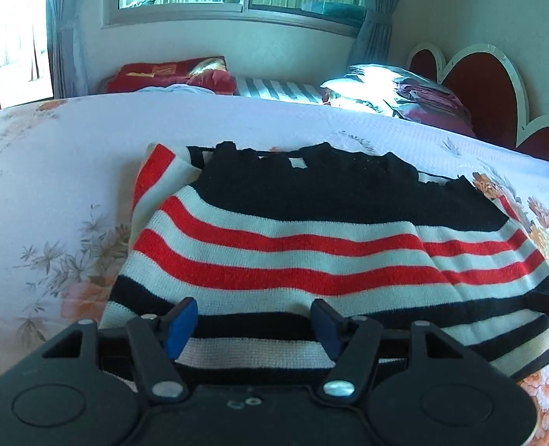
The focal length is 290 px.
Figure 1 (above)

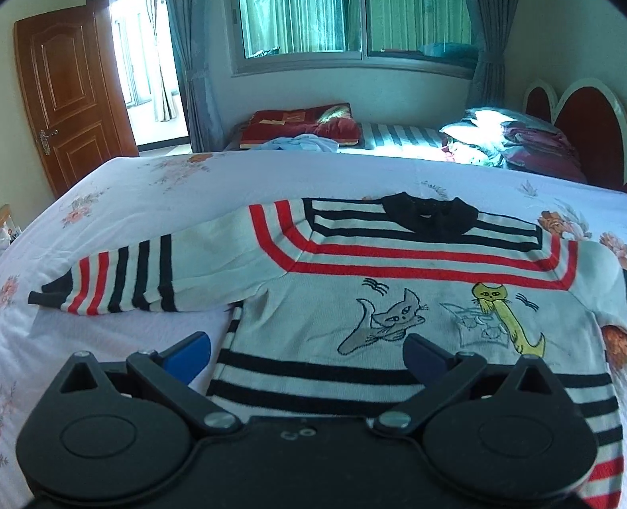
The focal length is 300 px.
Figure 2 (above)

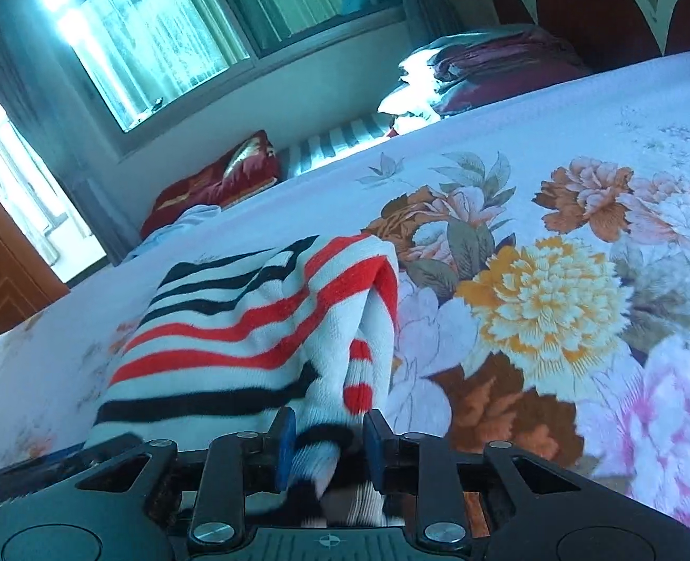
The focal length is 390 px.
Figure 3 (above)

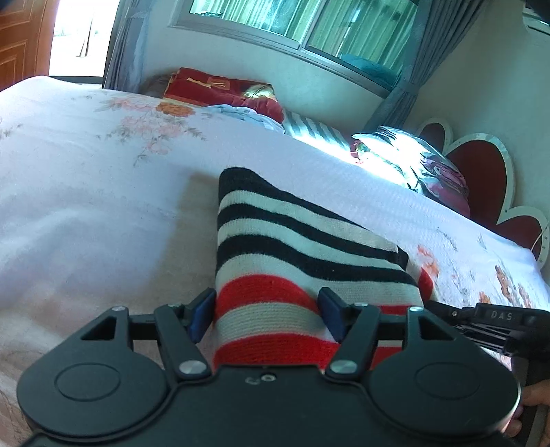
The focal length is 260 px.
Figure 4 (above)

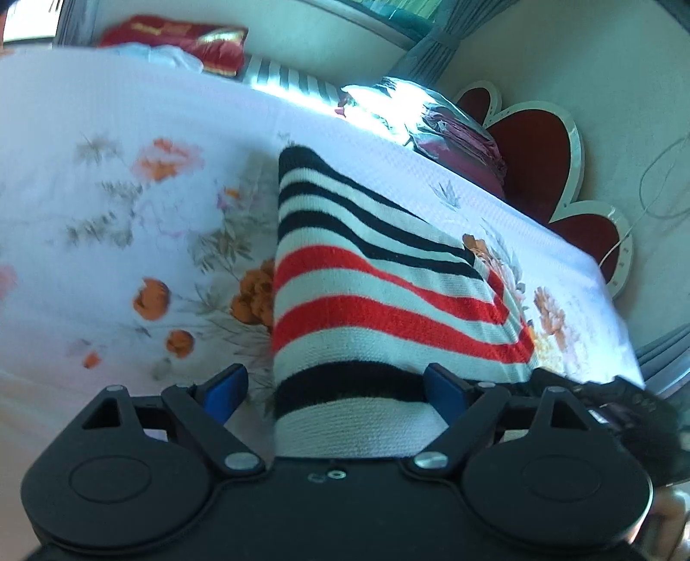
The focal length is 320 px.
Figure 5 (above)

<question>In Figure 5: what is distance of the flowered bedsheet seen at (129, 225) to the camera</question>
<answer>16.6 cm.</answer>
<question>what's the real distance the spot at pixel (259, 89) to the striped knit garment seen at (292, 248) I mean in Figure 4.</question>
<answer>139.8 cm.</answer>
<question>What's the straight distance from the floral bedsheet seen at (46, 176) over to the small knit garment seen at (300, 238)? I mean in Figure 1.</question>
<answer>26.5 cm.</answer>
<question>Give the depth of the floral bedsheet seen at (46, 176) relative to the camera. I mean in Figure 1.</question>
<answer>23.2 cm.</answer>
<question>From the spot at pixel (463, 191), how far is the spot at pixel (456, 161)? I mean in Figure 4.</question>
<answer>49.5 cm.</answer>
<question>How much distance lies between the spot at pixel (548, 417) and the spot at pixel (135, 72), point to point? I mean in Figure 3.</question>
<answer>221.1 cm.</answer>
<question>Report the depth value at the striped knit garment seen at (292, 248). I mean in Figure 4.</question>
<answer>15.6 cm.</answer>
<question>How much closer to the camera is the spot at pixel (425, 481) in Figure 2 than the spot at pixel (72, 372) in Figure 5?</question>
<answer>6.7 cm.</answer>
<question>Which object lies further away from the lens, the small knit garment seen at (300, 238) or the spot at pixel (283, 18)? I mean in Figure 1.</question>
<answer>The spot at pixel (283, 18).</answer>
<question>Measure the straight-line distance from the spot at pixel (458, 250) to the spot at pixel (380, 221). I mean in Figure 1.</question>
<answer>8.1 cm.</answer>
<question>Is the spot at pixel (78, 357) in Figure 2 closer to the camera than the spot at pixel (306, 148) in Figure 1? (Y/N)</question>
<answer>Y.</answer>
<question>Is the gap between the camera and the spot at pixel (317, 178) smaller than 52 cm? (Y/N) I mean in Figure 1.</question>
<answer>Y.</answer>
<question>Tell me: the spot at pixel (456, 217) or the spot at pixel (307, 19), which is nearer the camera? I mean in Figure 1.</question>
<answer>The spot at pixel (456, 217).</answer>
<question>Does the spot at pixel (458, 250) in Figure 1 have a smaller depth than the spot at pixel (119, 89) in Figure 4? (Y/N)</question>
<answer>Y.</answer>
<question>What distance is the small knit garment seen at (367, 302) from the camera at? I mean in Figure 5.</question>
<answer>15.3 cm.</answer>
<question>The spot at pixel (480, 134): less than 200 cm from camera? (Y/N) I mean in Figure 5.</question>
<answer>Y.</answer>
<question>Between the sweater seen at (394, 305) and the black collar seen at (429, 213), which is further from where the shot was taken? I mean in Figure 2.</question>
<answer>The black collar.</answer>
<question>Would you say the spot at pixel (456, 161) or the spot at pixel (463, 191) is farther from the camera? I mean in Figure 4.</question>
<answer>The spot at pixel (456, 161).</answer>
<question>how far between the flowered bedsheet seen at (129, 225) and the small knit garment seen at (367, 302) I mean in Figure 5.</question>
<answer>15.2 cm.</answer>
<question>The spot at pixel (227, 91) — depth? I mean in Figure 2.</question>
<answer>169.6 cm.</answer>
